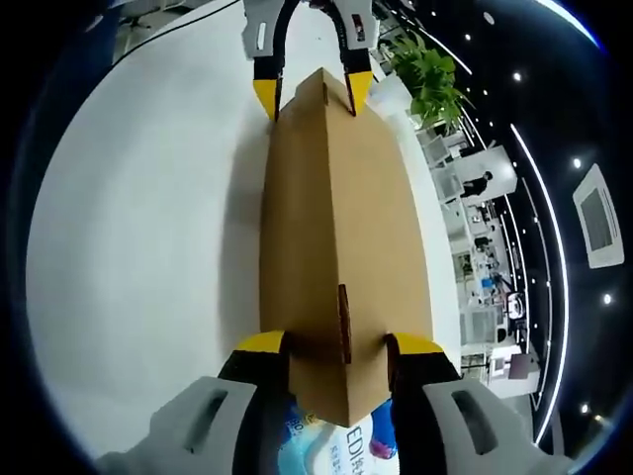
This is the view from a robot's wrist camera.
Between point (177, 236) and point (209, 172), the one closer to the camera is point (177, 236).
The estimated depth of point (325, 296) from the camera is 104 mm.
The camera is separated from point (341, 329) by 95 mm.
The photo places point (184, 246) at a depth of 122 mm.
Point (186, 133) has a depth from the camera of 132 mm.
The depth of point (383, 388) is 103 mm.
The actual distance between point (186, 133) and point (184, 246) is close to 101 mm.
